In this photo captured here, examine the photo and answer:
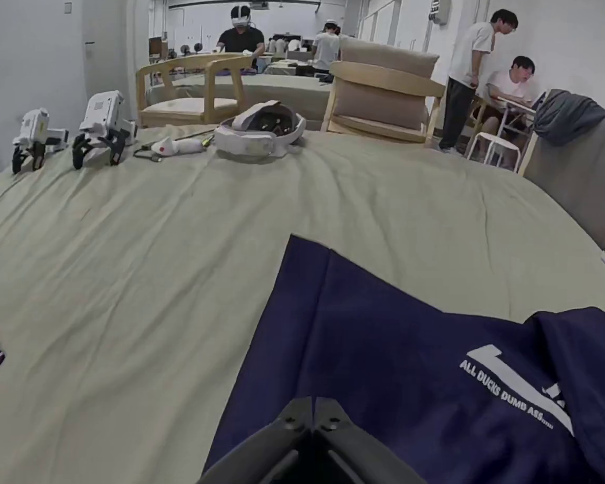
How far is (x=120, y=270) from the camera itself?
1.119 feet

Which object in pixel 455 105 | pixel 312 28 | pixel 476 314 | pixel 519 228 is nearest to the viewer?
pixel 476 314

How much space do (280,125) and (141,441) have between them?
74.3cm

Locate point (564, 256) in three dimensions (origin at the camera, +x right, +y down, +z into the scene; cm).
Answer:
(57.6, 1.3, 49.2)

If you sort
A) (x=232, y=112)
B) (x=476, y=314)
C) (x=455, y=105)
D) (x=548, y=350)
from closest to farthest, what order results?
(x=548, y=350) < (x=476, y=314) < (x=232, y=112) < (x=455, y=105)

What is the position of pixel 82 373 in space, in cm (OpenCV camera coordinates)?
(-21.8, 12.0, 22.1)

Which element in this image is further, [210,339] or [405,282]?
[405,282]

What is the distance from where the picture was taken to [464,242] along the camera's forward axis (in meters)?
0.466

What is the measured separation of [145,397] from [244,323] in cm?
12.2

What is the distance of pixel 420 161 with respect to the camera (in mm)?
814

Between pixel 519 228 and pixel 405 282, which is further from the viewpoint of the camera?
pixel 519 228

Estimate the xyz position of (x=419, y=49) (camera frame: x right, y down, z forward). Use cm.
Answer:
(170.4, -298.0, 373.5)

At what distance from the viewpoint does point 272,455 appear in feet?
0.228

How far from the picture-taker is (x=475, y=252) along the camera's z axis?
1.464 ft

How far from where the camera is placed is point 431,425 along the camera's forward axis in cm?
20.2

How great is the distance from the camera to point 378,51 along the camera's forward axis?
3.483 feet

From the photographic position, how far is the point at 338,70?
1223 mm

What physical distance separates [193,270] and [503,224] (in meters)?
0.610

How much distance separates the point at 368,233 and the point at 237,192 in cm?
24.3

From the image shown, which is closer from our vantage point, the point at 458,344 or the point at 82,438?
the point at 82,438

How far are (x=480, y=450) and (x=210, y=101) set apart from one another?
56.65 inches

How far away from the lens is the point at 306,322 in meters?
0.264

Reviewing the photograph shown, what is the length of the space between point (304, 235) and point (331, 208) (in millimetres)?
99
